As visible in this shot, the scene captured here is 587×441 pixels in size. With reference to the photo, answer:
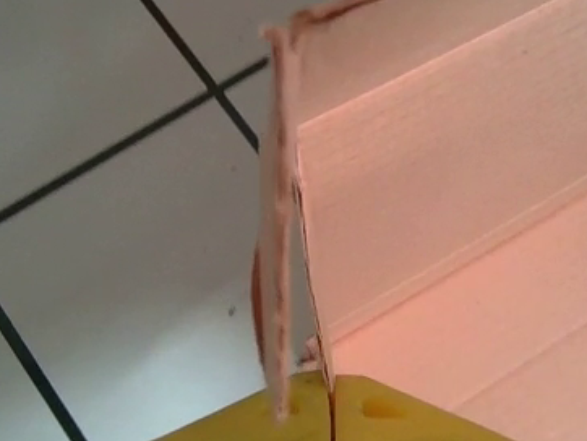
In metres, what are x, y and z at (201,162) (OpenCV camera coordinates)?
(-0.032, -0.020, 0.225)

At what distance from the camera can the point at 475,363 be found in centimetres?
21.3

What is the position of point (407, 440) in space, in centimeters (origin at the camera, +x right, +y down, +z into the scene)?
(1.3, 2.5, 7.4)

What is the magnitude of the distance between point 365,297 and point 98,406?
88 mm

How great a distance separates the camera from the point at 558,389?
0.215m

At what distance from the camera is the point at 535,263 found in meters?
0.223

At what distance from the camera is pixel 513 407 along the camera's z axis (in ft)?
0.696

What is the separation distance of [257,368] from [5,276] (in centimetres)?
8.4

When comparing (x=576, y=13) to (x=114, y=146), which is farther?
(x=114, y=146)

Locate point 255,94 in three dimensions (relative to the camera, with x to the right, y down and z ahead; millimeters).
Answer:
(-14, -47, 236)

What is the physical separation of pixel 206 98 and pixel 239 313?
0.079m

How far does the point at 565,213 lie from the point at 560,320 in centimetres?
3.8

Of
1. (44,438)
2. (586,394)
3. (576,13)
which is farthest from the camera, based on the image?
(586,394)

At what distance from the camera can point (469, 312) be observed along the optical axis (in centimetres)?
21.6

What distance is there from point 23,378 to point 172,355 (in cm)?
4.4

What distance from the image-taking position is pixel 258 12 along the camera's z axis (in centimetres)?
24.6

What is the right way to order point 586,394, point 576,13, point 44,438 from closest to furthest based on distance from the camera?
point 576,13 < point 44,438 < point 586,394

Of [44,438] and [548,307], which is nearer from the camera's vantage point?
[44,438]

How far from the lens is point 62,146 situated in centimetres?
22.0

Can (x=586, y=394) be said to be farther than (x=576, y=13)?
Yes

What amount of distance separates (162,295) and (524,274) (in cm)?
12.3

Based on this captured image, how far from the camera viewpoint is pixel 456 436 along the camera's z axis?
0.073 m

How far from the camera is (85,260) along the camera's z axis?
0.691ft
